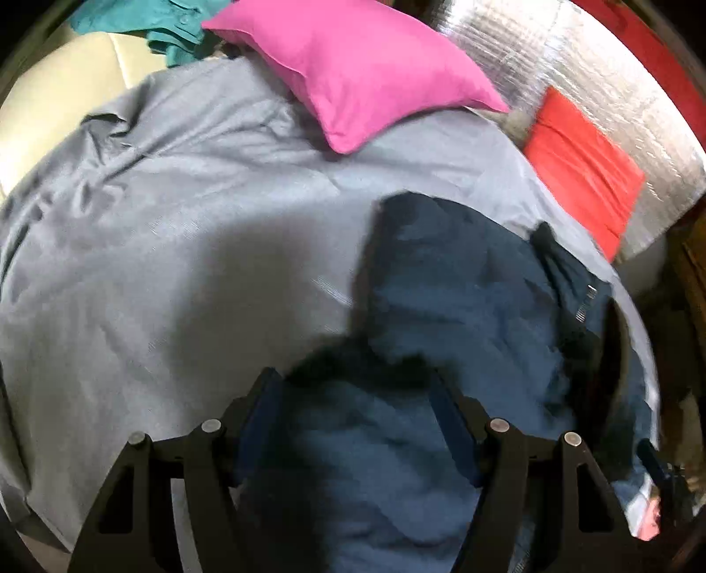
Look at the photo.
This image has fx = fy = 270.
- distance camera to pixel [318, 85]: 20.8 centimeters
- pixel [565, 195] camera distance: 45.3 centimeters
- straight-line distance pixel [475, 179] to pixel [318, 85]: 24.9 centimeters
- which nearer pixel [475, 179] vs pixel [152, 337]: pixel [152, 337]
